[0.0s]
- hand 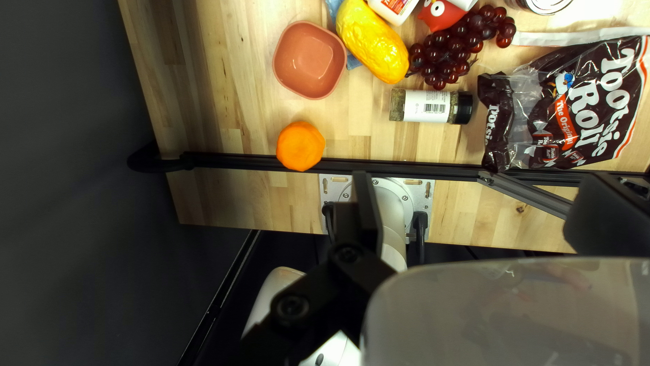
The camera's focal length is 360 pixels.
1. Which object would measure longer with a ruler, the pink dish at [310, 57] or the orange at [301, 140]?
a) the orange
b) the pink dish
b)
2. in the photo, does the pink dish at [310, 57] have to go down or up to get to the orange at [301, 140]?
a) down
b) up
a)
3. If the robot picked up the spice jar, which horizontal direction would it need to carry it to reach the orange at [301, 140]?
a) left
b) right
a)
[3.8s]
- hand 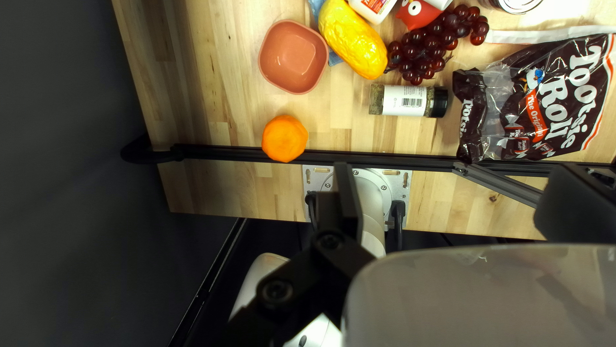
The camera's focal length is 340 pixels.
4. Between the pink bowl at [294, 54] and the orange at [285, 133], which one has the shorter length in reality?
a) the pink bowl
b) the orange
b)
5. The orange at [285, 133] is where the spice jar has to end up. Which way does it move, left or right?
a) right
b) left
b)
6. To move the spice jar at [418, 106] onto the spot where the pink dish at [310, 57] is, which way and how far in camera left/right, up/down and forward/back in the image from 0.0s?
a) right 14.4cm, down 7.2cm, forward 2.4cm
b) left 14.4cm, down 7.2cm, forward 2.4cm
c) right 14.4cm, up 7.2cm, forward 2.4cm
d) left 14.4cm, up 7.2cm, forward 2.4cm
d)
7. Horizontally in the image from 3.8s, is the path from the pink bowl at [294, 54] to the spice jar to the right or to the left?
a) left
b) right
b)
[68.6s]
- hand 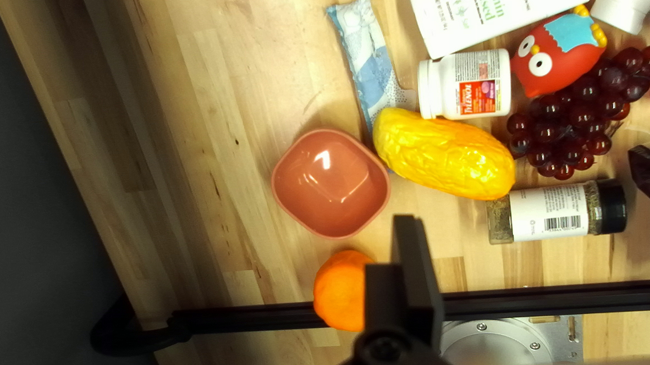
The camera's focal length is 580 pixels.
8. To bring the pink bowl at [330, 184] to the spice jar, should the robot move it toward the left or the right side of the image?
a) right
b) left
a)
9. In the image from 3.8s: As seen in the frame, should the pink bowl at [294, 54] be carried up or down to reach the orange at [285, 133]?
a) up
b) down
b)
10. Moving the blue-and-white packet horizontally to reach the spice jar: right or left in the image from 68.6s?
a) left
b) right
b)
